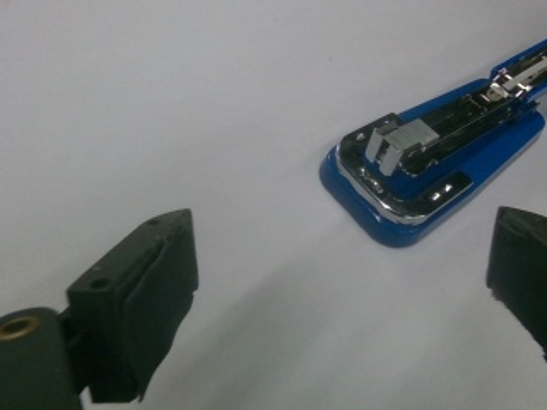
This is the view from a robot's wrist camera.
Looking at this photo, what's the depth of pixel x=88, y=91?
Around 199 mm.
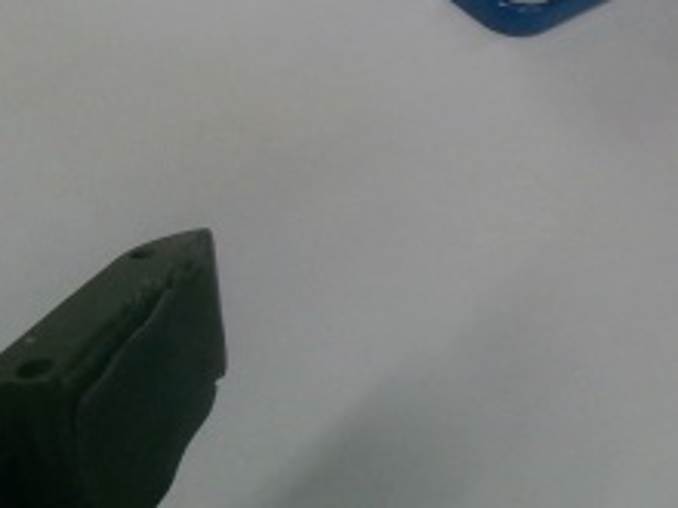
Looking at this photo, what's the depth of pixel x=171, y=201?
Around 183 mm.
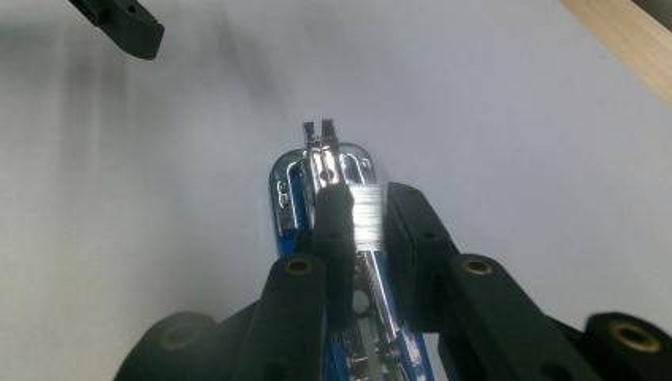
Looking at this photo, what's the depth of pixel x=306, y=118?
Around 218 mm.
